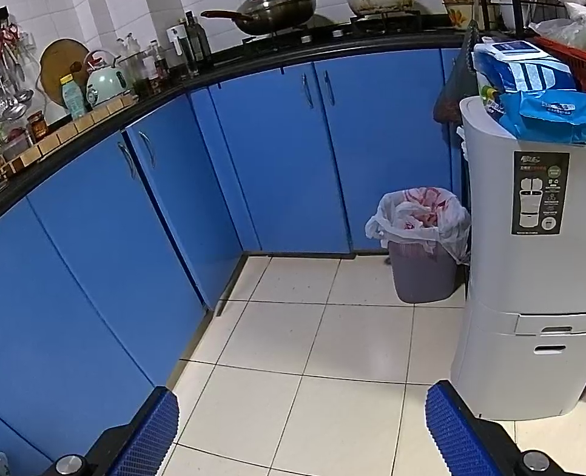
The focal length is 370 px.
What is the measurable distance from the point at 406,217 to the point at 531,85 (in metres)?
0.693

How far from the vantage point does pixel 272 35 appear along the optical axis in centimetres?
125.3

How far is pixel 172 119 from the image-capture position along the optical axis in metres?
1.124

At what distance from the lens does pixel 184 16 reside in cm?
150.0

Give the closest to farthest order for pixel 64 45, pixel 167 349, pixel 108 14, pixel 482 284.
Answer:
pixel 482 284
pixel 167 349
pixel 64 45
pixel 108 14

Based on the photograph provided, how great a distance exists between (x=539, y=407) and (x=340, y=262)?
90.0cm

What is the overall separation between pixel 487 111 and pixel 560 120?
0.152 m

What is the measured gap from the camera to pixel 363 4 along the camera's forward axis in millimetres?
1060

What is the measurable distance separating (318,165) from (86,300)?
822 millimetres

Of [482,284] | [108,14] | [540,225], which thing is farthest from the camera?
[108,14]

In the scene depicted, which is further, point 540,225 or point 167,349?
point 167,349

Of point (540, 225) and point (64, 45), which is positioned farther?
point (64, 45)

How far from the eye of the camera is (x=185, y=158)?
118.6 cm

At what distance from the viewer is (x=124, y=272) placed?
93.6cm

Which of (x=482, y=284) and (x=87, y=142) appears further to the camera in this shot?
(x=87, y=142)

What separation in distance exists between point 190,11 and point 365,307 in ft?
5.018

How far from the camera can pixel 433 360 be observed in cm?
95.1

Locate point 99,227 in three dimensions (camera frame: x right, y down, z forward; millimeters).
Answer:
(-489, -39, 857)

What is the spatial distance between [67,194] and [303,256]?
3.135ft

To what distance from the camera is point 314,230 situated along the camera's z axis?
4.580 feet

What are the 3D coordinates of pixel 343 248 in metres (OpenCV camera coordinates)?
(0.191, 0.038, 1.402)

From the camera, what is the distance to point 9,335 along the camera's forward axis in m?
0.587

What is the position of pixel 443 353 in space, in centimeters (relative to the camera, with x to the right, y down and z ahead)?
(43.0, 31.8, 96.2)
